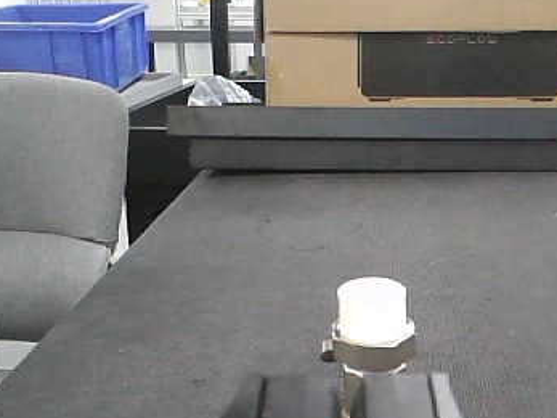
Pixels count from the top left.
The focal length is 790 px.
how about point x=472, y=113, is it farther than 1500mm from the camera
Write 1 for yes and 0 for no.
0
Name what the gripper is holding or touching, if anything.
A metal fitting with a white cap
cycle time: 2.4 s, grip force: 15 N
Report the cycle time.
The cycle time is 2.4 s.
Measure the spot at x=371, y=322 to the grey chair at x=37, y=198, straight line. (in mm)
That's roughly 883mm.
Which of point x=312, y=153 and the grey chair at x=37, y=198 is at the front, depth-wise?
That's point x=312, y=153.
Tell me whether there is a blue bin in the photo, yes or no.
Yes, there is.
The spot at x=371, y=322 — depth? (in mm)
356mm.
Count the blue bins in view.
There is one blue bin in view.
